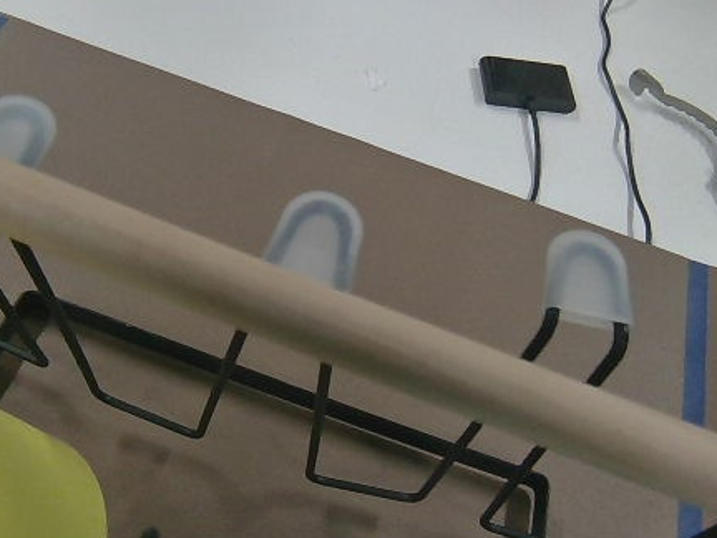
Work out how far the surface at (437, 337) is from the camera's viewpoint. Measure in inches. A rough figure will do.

Roughly 6 inches from the viewpoint.

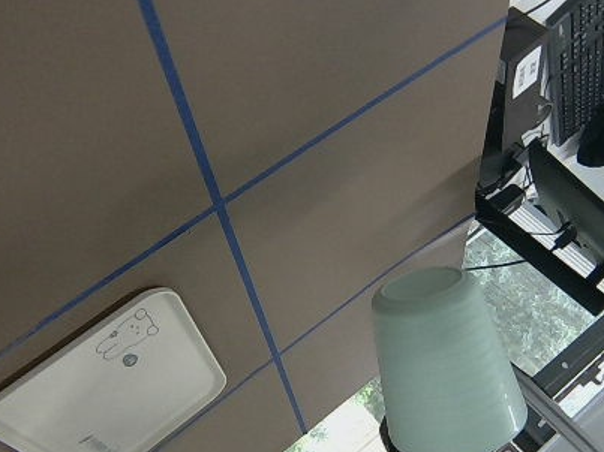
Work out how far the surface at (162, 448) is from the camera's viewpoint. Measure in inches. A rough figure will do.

Roughly 39 inches from the viewpoint.

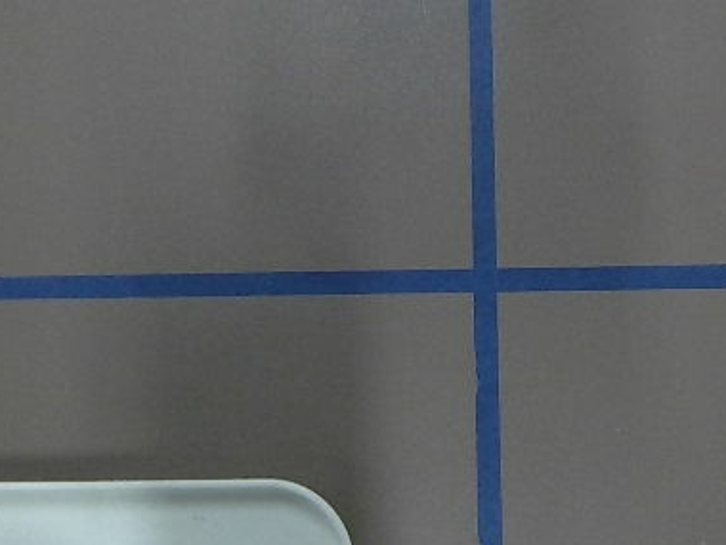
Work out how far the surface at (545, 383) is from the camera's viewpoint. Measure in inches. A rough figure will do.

Roughly 15 inches from the viewpoint.

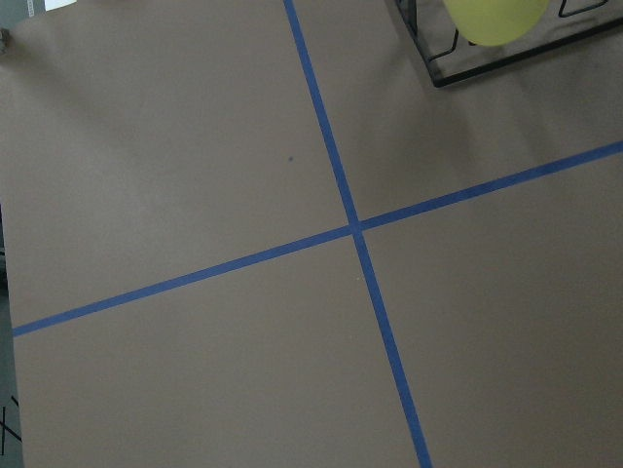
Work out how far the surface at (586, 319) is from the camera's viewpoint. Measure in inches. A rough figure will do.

Roughly 15 inches from the viewpoint.

